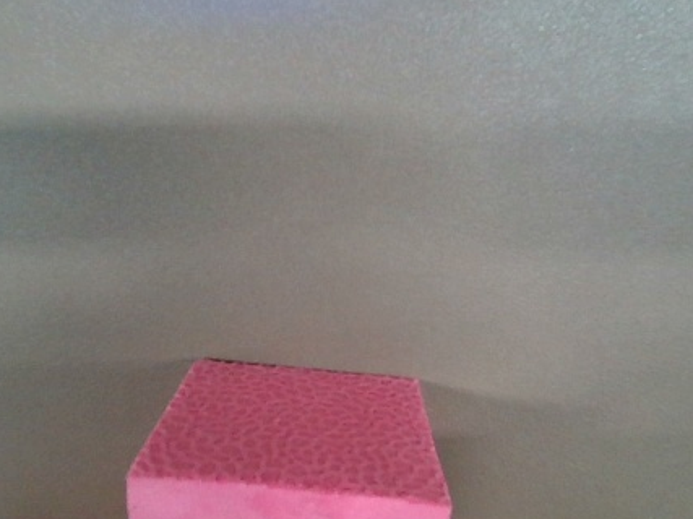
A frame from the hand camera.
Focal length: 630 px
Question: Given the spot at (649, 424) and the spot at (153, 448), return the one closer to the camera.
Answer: the spot at (153, 448)

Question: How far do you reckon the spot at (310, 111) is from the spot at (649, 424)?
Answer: roughly 12.1 cm

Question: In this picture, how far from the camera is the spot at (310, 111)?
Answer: roughly 14.8 cm

